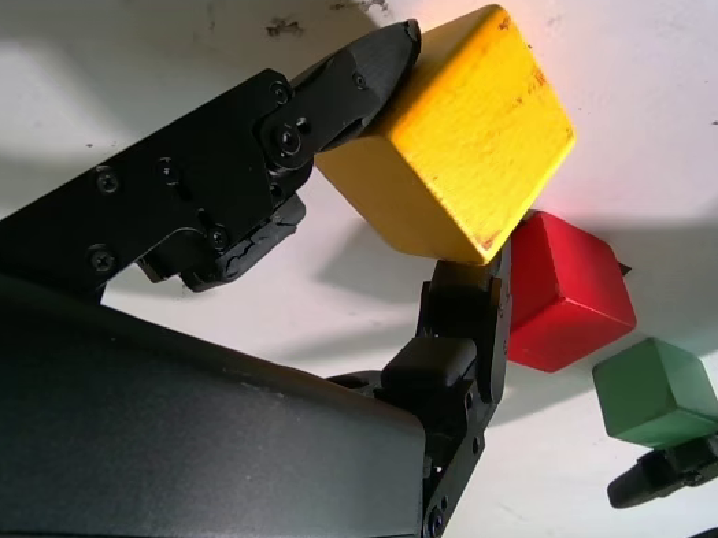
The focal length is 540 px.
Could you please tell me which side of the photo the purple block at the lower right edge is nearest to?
The block at the lower right is green, not purple, and it is nearest to the right side.
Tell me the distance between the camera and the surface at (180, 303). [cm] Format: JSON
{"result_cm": 28.4}
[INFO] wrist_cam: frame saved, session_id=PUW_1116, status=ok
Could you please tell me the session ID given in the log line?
The session ID is PUW_1116.
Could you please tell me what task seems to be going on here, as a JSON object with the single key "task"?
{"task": "handling coloured blocks, with a yellow one between the gripper's fingers"}
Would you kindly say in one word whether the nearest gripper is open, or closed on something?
Closed
